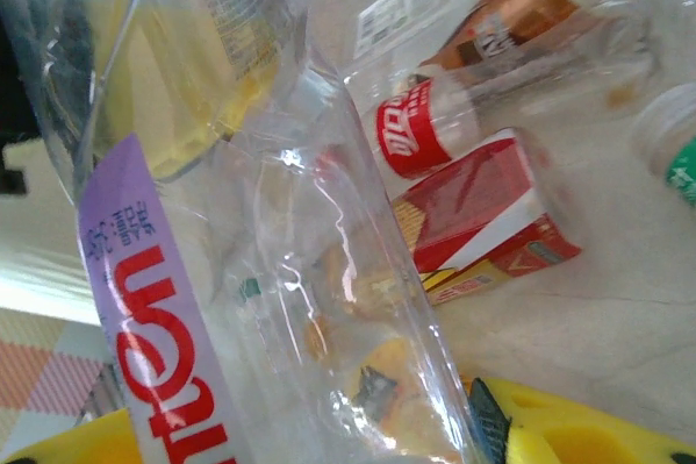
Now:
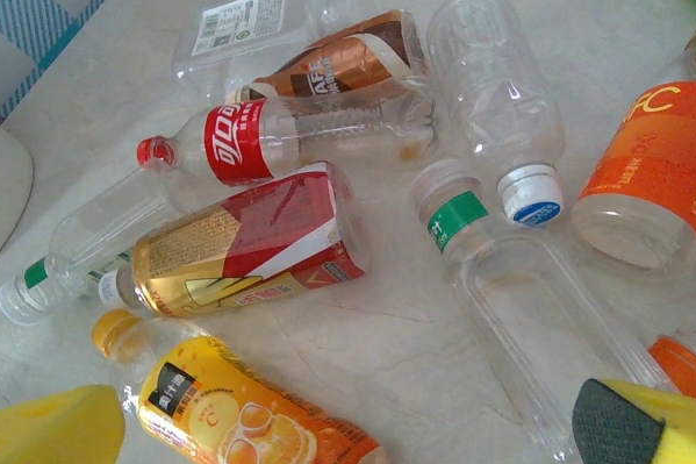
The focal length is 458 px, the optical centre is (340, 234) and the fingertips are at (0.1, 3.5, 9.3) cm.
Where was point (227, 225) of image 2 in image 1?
[411, 217]
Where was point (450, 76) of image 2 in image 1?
out of view
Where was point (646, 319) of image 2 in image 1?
out of view
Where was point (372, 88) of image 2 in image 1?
[557, 29]
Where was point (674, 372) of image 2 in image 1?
out of view
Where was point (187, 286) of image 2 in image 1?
[380, 287]
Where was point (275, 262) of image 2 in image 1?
[469, 249]
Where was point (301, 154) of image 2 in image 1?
[481, 127]
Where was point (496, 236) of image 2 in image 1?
out of view
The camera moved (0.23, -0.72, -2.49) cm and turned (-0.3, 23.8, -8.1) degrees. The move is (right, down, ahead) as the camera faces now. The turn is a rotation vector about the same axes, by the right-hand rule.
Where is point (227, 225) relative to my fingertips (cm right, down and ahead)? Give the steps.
In image 1: (411, 217)
Lens distortion: small
With the camera's turn undone = (411, 217) rotated by (0.3, -23.8, 8.1) degrees = (220, 211)
Parallax in y = 211 - 225 = -14 px
Pixels from centre = 211 - 234 = -23 px
Depth = (focal length · move down - pixels from centre · move ahead) / parallax = (458 · (-0.72) - (-23) · (-2.49)) / (-14) = (-329.76 - 57.27) / (-14) = -387.03 / (-14) = 27.6 cm
Right of the camera = (x - centre x) · depth / focal length = (227 - 340) · 27.6 / 458 = -6.8 cm
Down from the camera = (y - centre y) · depth / focal length = (225 - 234) · 27.6 / 458 = -0.5 cm
Offset = (right, down, depth) - fingertips = (-6.8, -0.5, 27.6) - (0.1, 3.5, 9.3) = (-6.9, -4.0, 18.3) cm
Would closing now pinch that exact spot? no
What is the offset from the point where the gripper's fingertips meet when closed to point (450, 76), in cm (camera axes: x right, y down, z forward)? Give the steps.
In image 1: out of view, so can't triangulate
Estimated depth ≈ 28.6 cm
Right of the camera = (x - centre x) · depth / focal length = (450 - 340) · 28.6 / 458 = 6.9 cm
Down from the camera = (y - centre y) · depth / focal length = (76 - 234) · 28.6 / 458 = -9.9 cm
Offset = (right, down, depth) - fingertips = (6.9, -9.9, 28.6) - (0.1, 3.5, 9.3) = (6.8, -13.4, 19.3) cm
Would closing now pinch that exact spot? no
